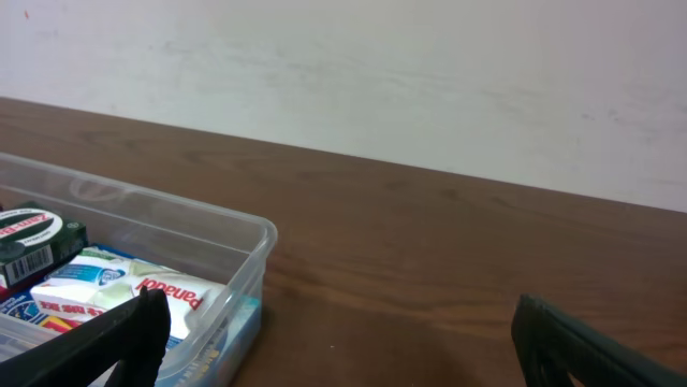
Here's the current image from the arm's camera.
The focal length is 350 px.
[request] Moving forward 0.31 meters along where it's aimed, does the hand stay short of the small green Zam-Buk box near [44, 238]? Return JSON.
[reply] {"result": false}
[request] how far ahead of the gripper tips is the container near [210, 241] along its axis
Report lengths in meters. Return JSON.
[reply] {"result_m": 0.170}
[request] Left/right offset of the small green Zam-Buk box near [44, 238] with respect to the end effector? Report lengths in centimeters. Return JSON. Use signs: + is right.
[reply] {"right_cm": -23.3}
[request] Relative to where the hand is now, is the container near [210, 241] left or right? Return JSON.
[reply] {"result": "left"}
